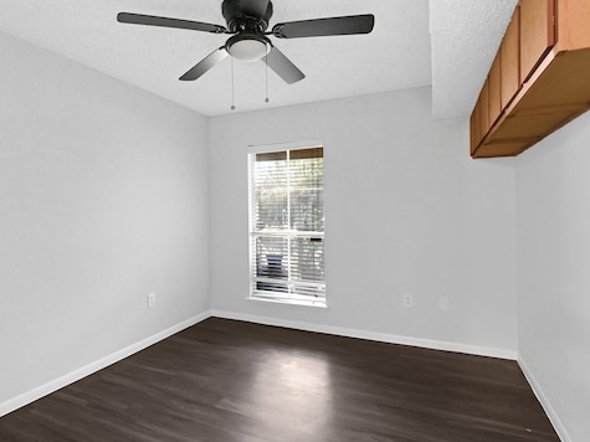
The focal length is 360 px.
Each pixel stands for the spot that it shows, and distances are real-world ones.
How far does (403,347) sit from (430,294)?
1.93 feet

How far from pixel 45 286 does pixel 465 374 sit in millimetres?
3418

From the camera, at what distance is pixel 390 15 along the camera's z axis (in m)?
2.26

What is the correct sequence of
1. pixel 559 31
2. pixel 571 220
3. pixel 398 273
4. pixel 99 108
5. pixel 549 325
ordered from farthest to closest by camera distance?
pixel 398 273 > pixel 99 108 > pixel 549 325 > pixel 571 220 > pixel 559 31

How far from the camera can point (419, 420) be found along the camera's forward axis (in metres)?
2.38

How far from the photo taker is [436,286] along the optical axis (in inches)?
142

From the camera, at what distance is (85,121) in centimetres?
288

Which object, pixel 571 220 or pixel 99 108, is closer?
pixel 571 220

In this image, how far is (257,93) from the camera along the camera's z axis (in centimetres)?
365

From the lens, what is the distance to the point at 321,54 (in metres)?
2.76

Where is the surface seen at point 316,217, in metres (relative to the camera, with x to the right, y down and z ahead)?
(0.23, -0.04, 4.12)

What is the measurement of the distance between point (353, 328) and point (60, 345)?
2.77m

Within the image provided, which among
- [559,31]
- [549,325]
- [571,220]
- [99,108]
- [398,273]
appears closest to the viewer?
[559,31]

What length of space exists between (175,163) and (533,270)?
11.4 ft

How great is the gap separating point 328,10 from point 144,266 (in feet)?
9.16

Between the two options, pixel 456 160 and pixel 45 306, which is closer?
pixel 45 306

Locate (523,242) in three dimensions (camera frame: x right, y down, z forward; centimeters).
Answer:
(187, 18, 309)

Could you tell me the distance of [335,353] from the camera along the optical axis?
11.3ft

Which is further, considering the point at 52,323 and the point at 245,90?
the point at 245,90

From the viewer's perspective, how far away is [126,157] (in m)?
3.28

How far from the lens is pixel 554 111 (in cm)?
184

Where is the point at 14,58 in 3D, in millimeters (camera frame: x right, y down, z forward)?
(-1971, -1137, 2349)

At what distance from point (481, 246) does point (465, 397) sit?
54.4 inches
